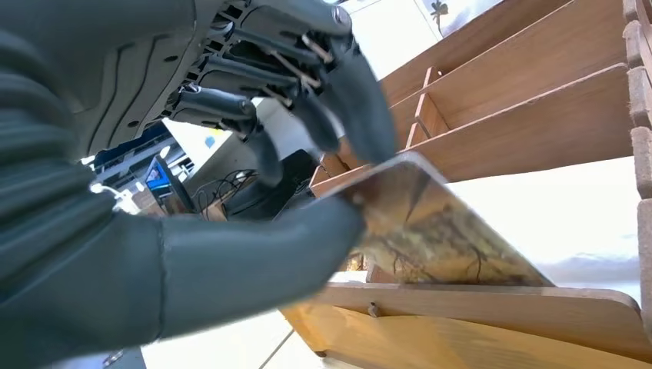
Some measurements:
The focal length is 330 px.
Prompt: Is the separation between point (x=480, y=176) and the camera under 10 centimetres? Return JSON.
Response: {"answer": false}

